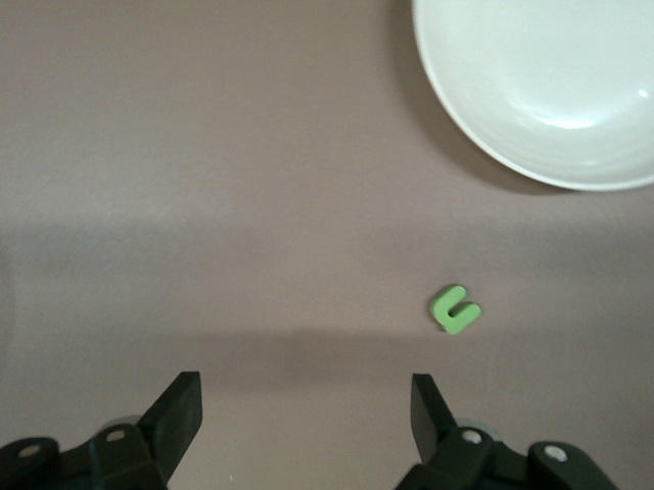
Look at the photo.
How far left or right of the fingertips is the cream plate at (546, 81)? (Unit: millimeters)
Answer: Looks like 137 millimeters to the right.
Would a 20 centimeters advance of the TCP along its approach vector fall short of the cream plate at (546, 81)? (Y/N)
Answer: N
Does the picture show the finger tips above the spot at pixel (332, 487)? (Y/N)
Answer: Y.
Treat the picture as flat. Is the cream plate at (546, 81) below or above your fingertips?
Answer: In the picture, the cream plate at (546, 81) is above the fingertips.
